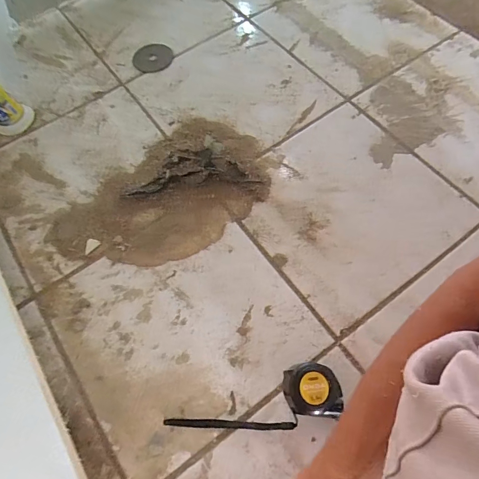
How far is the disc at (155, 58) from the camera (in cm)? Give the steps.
Edge pixels: (132, 58), (173, 58)
True span ≈ 8.3 cm
Span in pixels = 173 - 132 = 41 px
Focal length ≈ 370 px
Depth = focal length * true span / span in pixels = 370 * 8.3 / 41 = 74.9 cm
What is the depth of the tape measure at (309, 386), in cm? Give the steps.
Edge pixels: (282, 389), (341, 389)
True span ≈ 7.1 cm
Span in pixels = 341 - 282 = 59 px
Depth = focal length * true span / span in pixels = 370 * 7.1 / 59 = 44.5 cm
